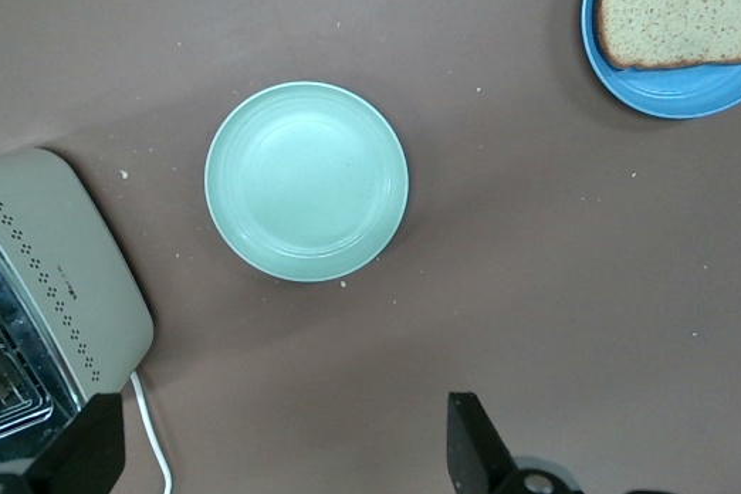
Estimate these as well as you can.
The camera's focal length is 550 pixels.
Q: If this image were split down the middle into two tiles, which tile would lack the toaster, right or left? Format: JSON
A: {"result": "right"}
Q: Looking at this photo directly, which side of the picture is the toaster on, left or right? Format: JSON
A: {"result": "left"}
